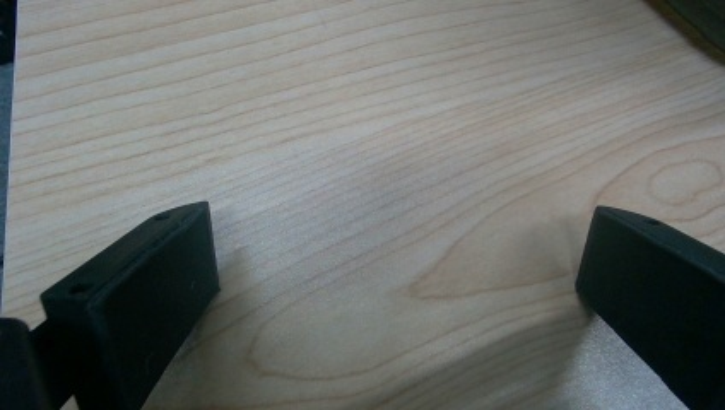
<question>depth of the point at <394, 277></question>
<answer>10.0 cm</answer>
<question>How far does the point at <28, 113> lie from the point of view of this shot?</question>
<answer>12.2 cm</answer>
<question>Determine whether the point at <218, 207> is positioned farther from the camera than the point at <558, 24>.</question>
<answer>no</answer>
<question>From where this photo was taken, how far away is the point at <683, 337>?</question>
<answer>6.2 cm</answer>
